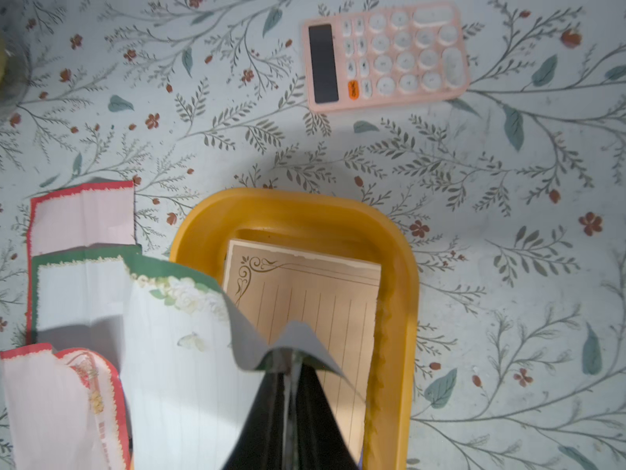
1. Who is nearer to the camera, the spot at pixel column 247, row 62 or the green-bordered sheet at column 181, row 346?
the green-bordered sheet at column 181, row 346
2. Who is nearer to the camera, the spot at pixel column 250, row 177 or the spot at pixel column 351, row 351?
the spot at pixel column 351, row 351
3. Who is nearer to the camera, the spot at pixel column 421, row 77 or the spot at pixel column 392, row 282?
the spot at pixel column 392, row 282
